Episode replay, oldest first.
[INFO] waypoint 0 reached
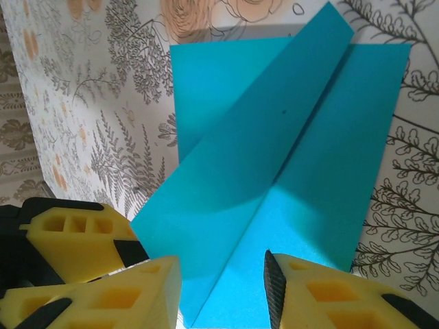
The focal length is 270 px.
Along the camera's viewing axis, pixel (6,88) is 0.526m out.
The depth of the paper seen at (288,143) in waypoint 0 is 0.096m.
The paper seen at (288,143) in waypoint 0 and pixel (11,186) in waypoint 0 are 0.698m apart.
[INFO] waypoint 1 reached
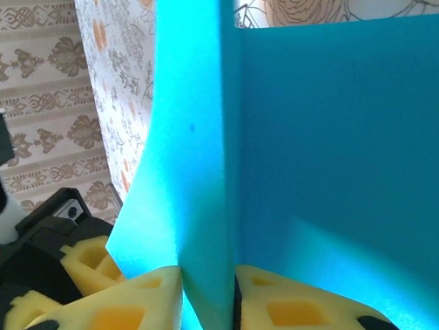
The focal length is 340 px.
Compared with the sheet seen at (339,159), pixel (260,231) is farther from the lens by 0.026m.
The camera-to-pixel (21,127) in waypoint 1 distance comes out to 0.580m.
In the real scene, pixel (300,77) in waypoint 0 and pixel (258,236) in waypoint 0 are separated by 0.072m, point to point.
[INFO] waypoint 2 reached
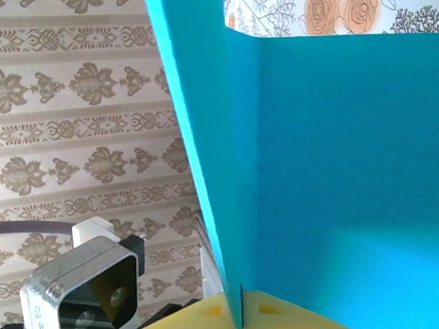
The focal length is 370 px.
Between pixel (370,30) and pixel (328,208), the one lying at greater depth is pixel (370,30).
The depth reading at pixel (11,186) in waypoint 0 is 0.589m.
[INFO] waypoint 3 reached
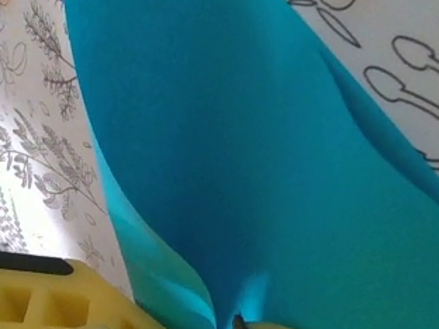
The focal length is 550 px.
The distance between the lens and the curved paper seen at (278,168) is 0.080m.
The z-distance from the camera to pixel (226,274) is 0.097m.
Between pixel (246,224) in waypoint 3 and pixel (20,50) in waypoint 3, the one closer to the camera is pixel (246,224) in waypoint 3.
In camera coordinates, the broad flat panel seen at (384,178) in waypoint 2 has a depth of 0.129m.
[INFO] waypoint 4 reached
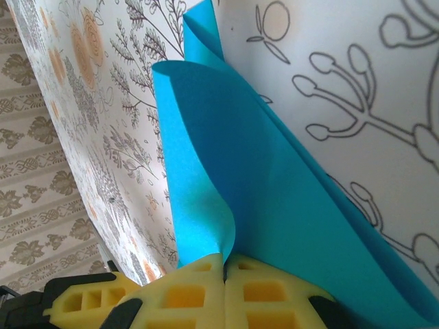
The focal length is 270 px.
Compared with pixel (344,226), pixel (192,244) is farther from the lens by 0.051m.
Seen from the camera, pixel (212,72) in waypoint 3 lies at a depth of 0.083m.
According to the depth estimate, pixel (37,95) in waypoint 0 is 0.401m from the camera.
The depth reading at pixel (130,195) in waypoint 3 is 0.097m.
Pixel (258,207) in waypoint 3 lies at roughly 0.086m from the camera.
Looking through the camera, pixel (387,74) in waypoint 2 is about 0.123m away.
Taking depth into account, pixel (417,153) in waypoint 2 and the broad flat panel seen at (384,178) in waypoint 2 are 0.014m apart.
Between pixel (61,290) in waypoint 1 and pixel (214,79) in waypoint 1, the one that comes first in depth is pixel (214,79) in waypoint 1.
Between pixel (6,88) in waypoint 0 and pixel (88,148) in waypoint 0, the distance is 0.403m.
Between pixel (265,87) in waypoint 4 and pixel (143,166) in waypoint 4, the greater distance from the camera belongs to pixel (143,166) in waypoint 4.
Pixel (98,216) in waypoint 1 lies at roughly 0.718m from the camera.
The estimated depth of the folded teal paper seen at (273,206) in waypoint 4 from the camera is 0.067m.
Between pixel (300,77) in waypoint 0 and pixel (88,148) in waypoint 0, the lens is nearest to pixel (300,77) in waypoint 0.
